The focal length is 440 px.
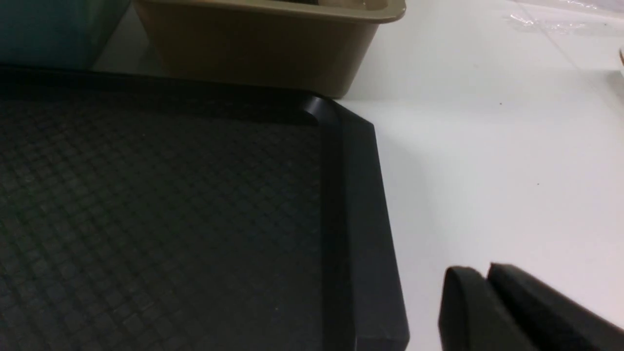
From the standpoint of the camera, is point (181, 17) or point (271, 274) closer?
point (271, 274)

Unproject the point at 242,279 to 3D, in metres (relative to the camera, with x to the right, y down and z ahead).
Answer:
(-0.045, 0.055, 0.254)

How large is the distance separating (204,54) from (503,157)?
25.7 cm

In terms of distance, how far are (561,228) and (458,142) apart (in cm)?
10.5

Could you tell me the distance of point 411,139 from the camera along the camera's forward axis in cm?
36.8

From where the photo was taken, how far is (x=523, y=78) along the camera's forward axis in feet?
1.516

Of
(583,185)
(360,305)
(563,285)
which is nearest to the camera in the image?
(360,305)

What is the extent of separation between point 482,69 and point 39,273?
0.431m

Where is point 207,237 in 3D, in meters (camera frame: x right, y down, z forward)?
(-0.070, 0.033, 0.273)

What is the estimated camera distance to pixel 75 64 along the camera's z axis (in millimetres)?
382

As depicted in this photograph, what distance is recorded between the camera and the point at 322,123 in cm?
37.1

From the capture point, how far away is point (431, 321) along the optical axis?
24.6cm

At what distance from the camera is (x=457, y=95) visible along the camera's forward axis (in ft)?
1.395

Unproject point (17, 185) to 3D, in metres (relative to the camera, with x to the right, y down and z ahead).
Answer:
(-0.197, 0.001, 0.289)

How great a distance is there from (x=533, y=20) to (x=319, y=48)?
1.238 ft

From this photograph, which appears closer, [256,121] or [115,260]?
[115,260]

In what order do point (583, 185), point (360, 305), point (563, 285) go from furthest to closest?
point (583, 185) > point (563, 285) > point (360, 305)

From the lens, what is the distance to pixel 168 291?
0.798 ft

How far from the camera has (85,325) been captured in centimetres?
22.5

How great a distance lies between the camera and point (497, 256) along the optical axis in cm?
28.2

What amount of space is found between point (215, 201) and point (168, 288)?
70 millimetres

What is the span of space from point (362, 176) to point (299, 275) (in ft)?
0.242

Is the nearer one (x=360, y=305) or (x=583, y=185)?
(x=360, y=305)
